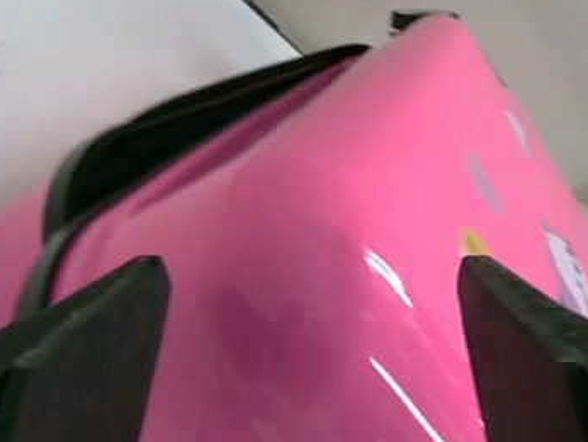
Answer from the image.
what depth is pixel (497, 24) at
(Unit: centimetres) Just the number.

66.5

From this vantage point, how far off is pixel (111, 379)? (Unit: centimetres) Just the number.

11.7

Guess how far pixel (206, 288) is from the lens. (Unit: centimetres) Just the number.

19.1

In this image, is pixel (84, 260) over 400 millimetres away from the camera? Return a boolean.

false

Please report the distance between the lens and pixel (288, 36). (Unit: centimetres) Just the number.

67.7

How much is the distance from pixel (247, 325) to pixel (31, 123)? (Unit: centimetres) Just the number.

24.4

